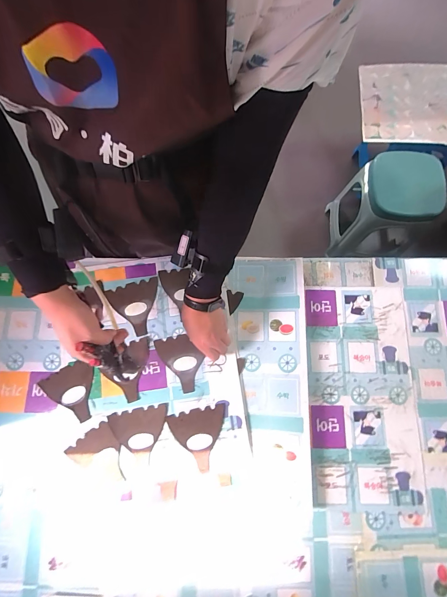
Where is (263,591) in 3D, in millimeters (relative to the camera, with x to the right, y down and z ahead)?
(78, 560, 534)

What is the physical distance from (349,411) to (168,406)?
393mm

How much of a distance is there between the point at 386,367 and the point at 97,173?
0.67 meters

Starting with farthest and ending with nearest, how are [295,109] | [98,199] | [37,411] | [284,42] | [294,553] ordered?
[37,411]
[294,553]
[98,199]
[295,109]
[284,42]

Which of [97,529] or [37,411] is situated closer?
[97,529]

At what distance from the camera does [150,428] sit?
59.8 cm

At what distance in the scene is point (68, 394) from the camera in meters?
0.62

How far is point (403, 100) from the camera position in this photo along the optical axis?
1.22 metres

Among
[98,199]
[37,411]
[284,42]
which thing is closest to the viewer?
[284,42]

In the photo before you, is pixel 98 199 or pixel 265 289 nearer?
pixel 98 199

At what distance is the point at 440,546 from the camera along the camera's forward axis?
0.54 meters

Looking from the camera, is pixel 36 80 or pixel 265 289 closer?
pixel 36 80

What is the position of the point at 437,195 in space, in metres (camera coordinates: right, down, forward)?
(0.888, -0.425, 1.137)

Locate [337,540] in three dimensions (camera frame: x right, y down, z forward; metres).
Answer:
(0.225, 0.475, 0.543)

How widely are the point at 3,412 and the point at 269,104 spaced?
76.9cm

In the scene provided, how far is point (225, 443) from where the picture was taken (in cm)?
58.8

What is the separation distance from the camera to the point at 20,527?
572 millimetres

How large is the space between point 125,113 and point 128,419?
555mm

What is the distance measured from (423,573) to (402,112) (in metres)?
1.55

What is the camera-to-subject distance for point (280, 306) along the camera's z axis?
0.65m

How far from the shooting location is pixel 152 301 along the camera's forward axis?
2.174ft

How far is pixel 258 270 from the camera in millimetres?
675

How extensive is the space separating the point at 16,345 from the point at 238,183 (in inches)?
23.82
